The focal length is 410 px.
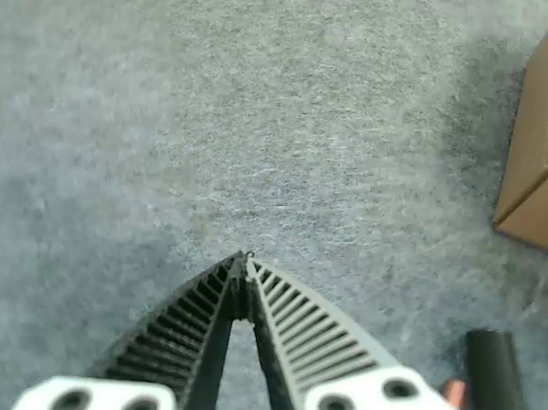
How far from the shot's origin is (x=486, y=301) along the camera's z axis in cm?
19.4

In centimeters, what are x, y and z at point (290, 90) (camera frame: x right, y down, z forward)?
(1.1, -7.5, 27.0)

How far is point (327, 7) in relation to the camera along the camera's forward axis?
0.321m

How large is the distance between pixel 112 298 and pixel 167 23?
0.212 meters

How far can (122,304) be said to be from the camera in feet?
0.630

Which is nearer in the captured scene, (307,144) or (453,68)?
(307,144)

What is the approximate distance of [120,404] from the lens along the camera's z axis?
0.234ft

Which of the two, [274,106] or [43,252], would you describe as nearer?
[43,252]

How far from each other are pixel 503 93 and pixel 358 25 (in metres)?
0.112

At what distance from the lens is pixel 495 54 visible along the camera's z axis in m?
0.293

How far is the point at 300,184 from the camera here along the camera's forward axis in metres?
0.229

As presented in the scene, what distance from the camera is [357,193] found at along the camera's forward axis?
0.743 ft

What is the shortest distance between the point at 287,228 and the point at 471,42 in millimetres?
206

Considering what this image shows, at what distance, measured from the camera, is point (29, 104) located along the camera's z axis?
0.262m

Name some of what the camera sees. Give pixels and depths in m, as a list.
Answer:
- sleeve stub (495, 372): 0.165 m

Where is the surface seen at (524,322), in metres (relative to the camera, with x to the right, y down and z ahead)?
(0.113, 0.053, 0.189)

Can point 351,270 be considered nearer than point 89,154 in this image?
Yes

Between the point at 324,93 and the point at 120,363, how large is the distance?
0.221m
